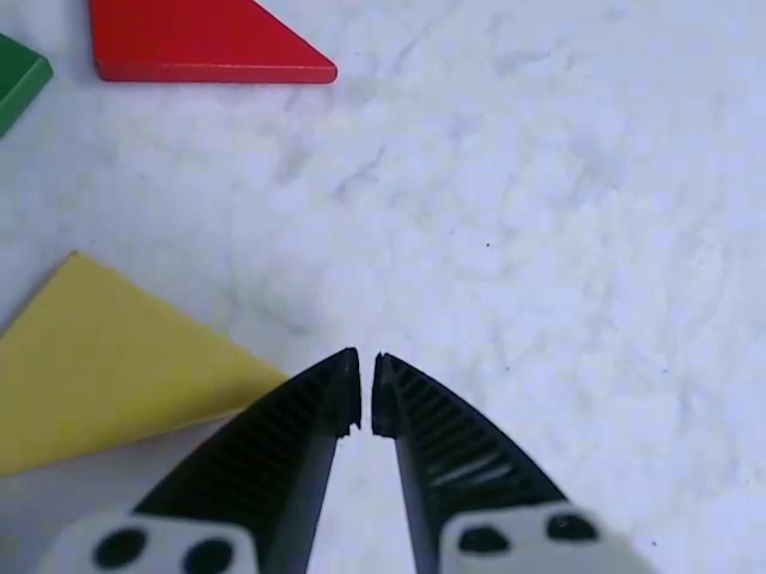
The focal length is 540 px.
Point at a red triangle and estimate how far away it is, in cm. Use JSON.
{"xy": [193, 36], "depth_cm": 15.7}
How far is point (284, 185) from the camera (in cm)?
16.2
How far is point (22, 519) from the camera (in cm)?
12.4
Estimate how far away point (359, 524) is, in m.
0.145
